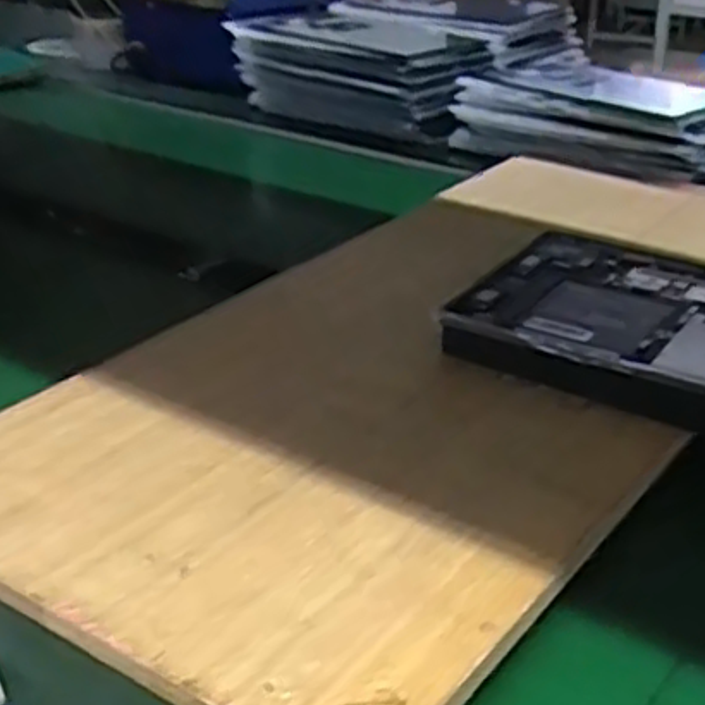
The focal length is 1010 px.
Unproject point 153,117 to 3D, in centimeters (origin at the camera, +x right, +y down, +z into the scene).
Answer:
(-25.6, -30.5, 136.4)

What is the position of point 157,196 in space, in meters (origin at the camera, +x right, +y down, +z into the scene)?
(-0.232, -0.185, 1.246)

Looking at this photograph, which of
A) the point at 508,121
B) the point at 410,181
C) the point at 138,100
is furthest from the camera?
the point at 138,100

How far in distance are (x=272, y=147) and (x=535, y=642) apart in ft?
2.805

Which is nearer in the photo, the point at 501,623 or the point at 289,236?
the point at 501,623

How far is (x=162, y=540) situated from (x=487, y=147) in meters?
0.680

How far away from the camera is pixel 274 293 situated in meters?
0.737

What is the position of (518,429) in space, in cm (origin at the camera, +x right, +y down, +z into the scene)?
(9.7, 4.4, 57.8)

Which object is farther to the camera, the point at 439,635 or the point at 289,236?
the point at 289,236

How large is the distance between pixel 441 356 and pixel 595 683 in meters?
0.269

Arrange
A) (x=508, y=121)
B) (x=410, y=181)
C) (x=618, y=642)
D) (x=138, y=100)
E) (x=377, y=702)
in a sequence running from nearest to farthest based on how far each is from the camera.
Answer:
(x=377, y=702) → (x=618, y=642) → (x=508, y=121) → (x=410, y=181) → (x=138, y=100)

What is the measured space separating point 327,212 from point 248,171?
10.4 centimetres

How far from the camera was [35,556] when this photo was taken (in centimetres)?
49.8

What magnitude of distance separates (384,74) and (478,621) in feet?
2.638

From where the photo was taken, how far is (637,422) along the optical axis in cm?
58.3

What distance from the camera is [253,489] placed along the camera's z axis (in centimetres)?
53.2

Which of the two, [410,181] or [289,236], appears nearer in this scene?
[410,181]

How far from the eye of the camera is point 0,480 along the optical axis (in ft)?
1.839

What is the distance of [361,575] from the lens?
0.472m

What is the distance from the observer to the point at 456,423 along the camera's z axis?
0.588 meters

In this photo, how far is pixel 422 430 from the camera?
58.5cm

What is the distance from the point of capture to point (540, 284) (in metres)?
0.700

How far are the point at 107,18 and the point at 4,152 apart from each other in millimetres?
360
